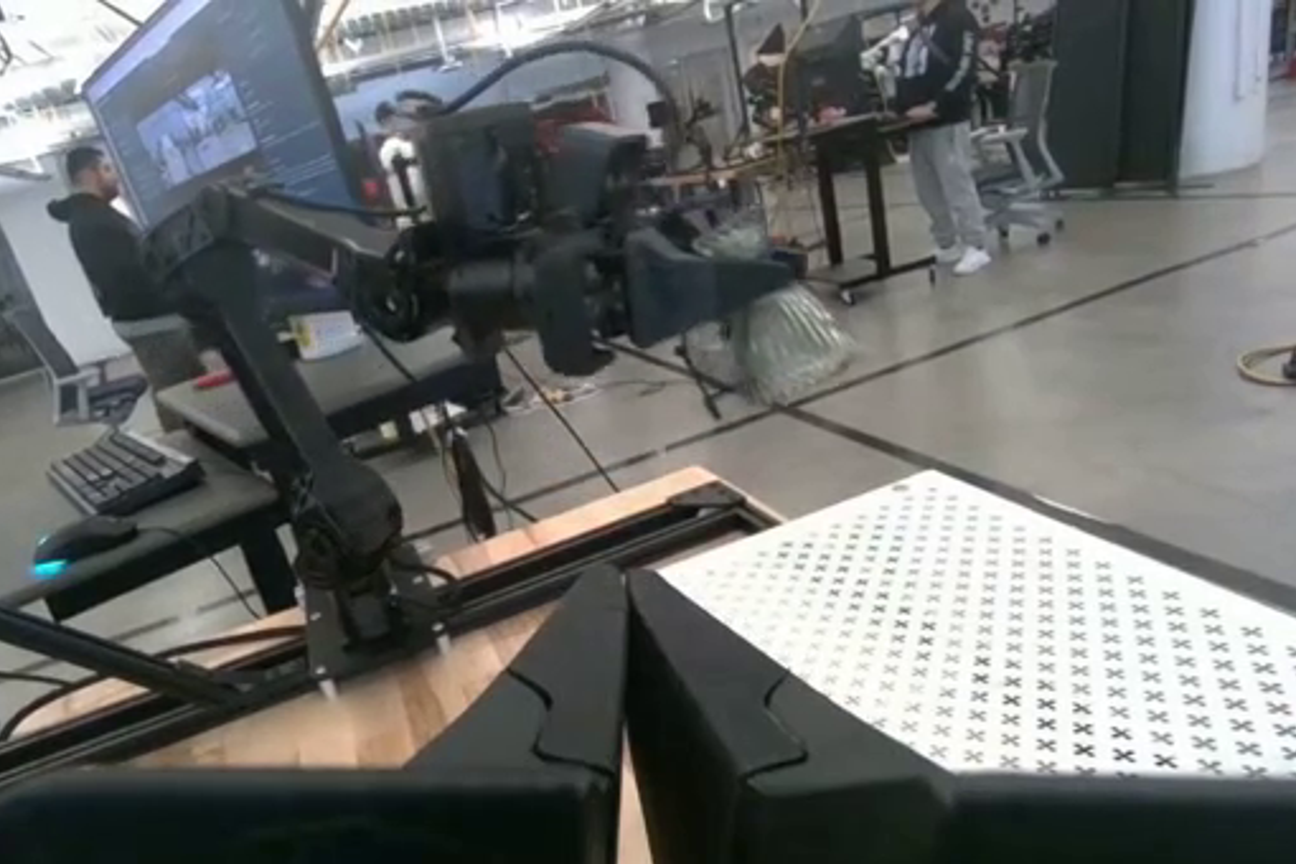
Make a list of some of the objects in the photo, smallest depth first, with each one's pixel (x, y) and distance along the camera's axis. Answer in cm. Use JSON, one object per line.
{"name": "black computer mouse", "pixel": [92, 534], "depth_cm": 99.8}
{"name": "black keyboard", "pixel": [123, 473], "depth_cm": 118.6}
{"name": "computer monitor", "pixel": [827, 62], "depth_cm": 436.0}
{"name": "black standing desk", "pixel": [867, 135], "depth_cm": 442.2}
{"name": "gray office chair", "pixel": [1015, 174], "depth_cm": 492.5}

